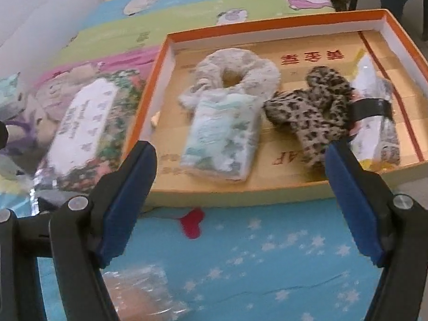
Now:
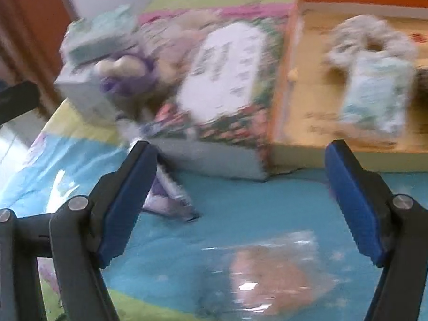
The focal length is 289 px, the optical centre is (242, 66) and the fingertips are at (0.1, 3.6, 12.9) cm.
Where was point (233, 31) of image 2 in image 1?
[94, 88]
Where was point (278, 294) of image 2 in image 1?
[128, 319]
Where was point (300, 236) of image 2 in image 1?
[149, 269]
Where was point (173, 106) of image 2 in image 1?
[45, 162]
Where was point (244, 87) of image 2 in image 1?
[92, 142]
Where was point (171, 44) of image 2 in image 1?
[59, 101]
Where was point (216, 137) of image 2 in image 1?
[70, 187]
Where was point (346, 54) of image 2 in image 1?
[195, 95]
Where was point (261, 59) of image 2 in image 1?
[110, 114]
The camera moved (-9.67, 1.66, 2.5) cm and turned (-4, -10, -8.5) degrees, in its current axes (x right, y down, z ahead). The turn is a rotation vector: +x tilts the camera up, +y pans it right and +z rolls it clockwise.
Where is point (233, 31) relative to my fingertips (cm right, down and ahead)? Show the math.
Same point in image 1: (94, 88)
Lens distortion: too large to triangulate
Depth ≈ 26.9 cm
Right of the camera = (x − centre x) × depth ÷ focal length = (233 − 242) × 26.9 ÷ 289 = -0.8 cm
Down from the camera = (y − centre y) × depth ÷ focal length = (31 − 66) × 26.9 ÷ 289 = -3.3 cm
From the fingertips = (right, down, depth) − fingertips = (-0.8, -3.3, 26.9) − (0.1, 3.6, 12.9) = (-0.9, -6.9, 14.0) cm
If I closed now, would that point be between the fingertips? no
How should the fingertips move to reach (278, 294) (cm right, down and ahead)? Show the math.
Same point in image 1: (128, 319)
Lens distortion: too large to triangulate
Depth ≈ 12.1 cm
Right of the camera ≈ 2.0 cm
Down from the camera ≈ 12.6 cm
From the fingertips = (right, down, depth) − fingertips = (2.0, 12.6, 12.1) − (0.1, 3.6, 12.9) = (1.9, 9.0, -0.8) cm
If I closed now, would that point be between the fingertips? no
